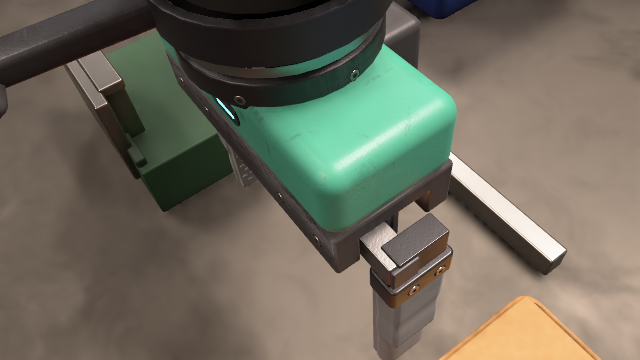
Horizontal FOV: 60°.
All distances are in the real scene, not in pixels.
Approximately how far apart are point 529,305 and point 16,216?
37.9cm

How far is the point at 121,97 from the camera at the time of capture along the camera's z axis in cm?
37.8

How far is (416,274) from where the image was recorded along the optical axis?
0.563 ft

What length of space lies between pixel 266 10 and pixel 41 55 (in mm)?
56

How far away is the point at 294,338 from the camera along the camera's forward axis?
35.8 centimetres

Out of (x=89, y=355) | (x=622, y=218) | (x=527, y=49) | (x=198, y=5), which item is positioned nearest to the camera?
(x=198, y=5)

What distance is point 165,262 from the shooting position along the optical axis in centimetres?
40.0

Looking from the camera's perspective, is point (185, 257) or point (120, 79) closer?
point (120, 79)

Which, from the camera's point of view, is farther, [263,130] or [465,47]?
[465,47]

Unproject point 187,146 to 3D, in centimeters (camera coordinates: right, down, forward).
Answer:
(-9.5, -2.4, 39.8)

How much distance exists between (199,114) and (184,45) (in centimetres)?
28.5

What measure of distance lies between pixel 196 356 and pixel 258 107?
25.0 centimetres

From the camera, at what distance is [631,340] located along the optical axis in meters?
0.340

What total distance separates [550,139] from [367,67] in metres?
0.329

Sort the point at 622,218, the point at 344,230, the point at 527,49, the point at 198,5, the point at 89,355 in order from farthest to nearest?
1. the point at 527,49
2. the point at 622,218
3. the point at 89,355
4. the point at 344,230
5. the point at 198,5

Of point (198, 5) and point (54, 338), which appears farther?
point (54, 338)

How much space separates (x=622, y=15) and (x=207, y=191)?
1.360ft

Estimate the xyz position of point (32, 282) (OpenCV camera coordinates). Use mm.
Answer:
(-207, 74, 399)

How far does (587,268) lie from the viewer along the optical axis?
371mm

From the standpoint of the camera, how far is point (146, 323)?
14.67 inches

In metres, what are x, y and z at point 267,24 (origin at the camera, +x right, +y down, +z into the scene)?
(-0.012, -0.035, 0.126)

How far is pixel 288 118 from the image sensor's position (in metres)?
0.149

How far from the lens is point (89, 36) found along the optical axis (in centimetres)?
13.7
